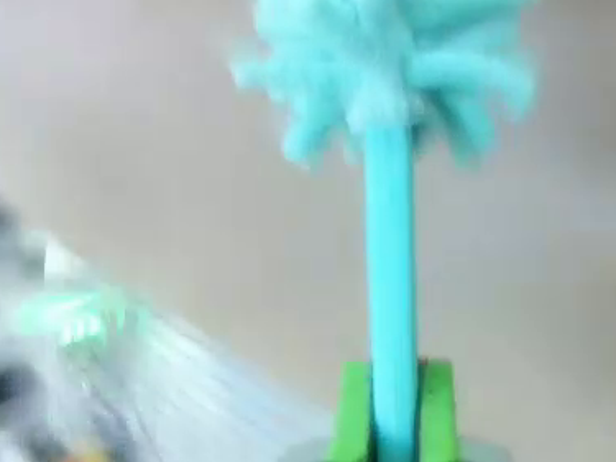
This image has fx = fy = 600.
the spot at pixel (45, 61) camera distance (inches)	27.7
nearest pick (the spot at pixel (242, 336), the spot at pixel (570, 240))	spot at pixel (570, 240)
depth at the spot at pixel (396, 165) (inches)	4.6
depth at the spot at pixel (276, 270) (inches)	20.0
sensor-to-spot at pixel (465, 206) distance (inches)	15.8
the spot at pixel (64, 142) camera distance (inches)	27.0
